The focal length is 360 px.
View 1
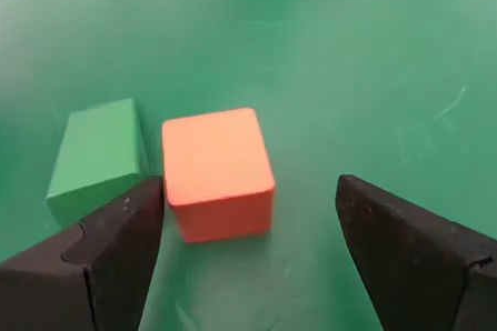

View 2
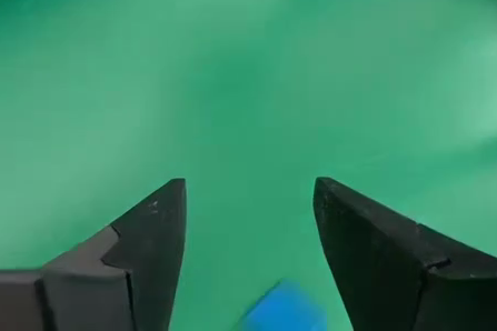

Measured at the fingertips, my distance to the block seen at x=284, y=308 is 13.0cm.
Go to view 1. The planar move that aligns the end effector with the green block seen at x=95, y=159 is 5.0cm left and 0.7cm up.
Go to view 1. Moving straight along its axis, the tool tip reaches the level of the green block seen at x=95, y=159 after 1.3cm.
